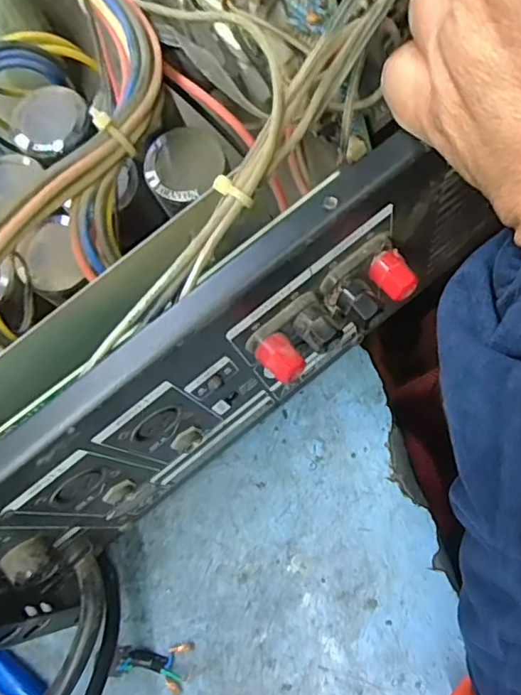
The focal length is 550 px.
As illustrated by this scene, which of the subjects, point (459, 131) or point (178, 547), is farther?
point (178, 547)

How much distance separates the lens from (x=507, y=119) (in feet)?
0.48

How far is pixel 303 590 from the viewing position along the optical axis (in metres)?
0.29

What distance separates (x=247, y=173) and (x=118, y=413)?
92mm

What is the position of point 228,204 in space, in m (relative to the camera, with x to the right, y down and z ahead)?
(-0.008, -0.044, 0.195)

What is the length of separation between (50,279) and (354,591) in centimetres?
21.0

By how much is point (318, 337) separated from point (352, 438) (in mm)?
106

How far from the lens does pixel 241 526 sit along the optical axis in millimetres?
307

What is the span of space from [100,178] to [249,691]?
0.841ft

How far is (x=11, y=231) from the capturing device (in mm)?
224

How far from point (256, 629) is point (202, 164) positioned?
0.23 meters

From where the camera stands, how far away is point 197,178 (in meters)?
0.25

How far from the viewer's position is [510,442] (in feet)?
0.45

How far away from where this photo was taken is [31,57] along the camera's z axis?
0.985 ft

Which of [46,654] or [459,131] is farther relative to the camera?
[46,654]

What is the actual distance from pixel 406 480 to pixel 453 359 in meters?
0.15

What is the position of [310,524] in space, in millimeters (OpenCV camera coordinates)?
(30, 101, 295)

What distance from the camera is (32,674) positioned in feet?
1.00

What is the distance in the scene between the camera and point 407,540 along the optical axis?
27.9cm

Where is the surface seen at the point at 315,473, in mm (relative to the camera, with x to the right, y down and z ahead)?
(33, 74, 303)
